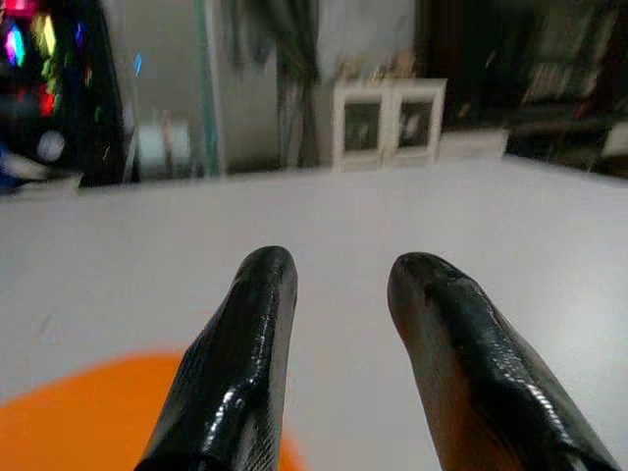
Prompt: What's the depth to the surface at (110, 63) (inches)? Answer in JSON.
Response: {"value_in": 41.4}

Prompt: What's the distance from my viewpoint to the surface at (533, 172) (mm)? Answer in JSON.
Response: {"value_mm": 885}

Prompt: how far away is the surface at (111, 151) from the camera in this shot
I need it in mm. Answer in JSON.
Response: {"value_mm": 1061}

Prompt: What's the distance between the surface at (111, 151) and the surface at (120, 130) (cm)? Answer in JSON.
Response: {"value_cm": 7.5}

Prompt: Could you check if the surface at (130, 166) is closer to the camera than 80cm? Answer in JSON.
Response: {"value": false}

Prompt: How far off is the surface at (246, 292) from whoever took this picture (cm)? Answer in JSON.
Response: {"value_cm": 7.5}

